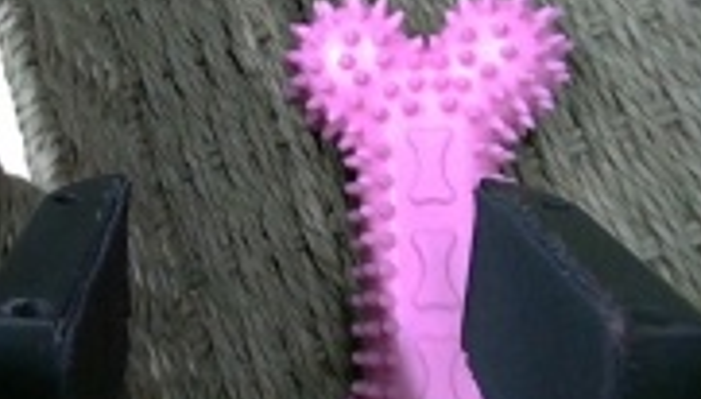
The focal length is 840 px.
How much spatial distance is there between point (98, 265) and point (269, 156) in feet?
0.424

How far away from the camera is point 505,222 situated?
0.094 meters

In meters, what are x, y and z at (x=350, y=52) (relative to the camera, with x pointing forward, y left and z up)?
(0.176, 0.001, 0.030)

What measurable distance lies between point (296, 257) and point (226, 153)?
0.101ft

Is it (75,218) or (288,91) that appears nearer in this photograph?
(75,218)

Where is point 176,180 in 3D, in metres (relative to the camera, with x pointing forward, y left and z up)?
(0.204, 0.043, 0.005)

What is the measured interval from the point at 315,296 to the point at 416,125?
49 mm

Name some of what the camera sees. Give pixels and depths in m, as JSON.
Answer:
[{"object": "pink spiky bone-shaped toy", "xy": [424, 195], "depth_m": 0.172}]

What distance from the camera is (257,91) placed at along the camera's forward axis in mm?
206

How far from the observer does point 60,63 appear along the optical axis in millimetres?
155

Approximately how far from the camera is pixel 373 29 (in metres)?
0.177

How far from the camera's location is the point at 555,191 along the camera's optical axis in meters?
0.201

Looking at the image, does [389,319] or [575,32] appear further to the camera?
[575,32]

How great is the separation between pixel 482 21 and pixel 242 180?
0.067 meters

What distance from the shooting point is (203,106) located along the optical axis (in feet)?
0.676

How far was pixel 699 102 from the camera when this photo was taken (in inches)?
7.90

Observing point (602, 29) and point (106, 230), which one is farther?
point (602, 29)

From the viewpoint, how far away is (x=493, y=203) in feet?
0.318
